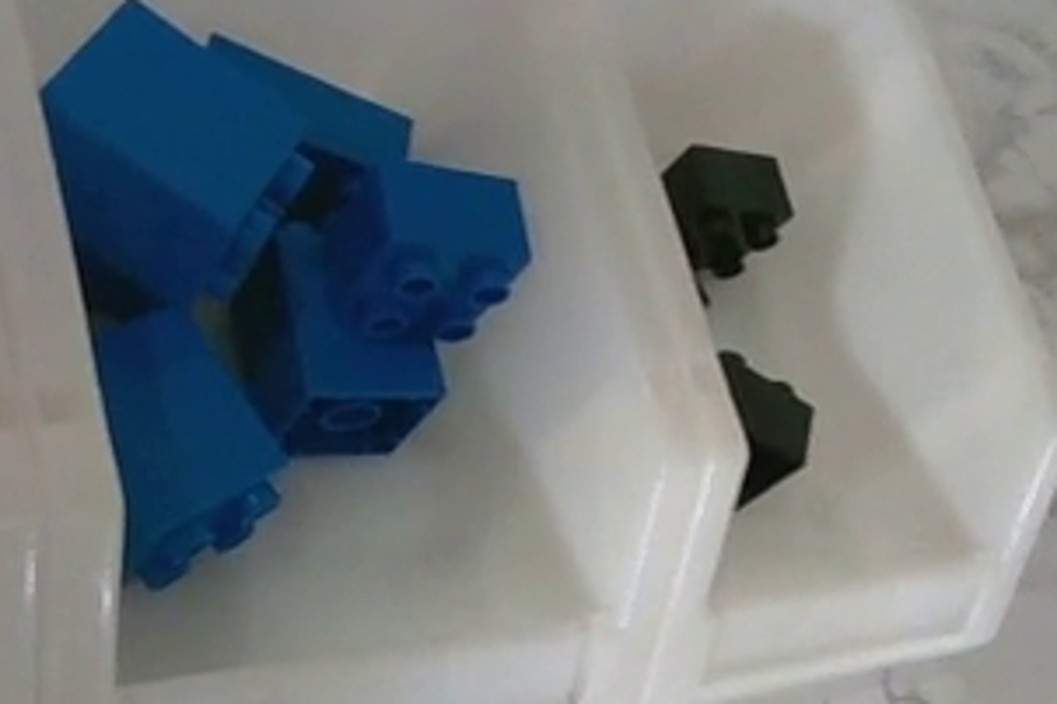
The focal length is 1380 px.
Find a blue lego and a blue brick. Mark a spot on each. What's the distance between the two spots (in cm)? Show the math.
Blue lego: pixel (190, 446), depth: about 25.8 cm
Blue brick: pixel (183, 166), depth: about 24.2 cm
Offset in the image plane: about 4.9 cm
Depth offset = 25.8 - 24.2 = 1.6 cm
Total distance = sqrt(offset in the image plane^2 + depth offset^2) = sqrt(4.9^2 + 1.6^2) = 5.2 cm
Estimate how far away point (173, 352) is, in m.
0.263
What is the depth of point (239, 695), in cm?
23.4
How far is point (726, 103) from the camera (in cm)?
38.9
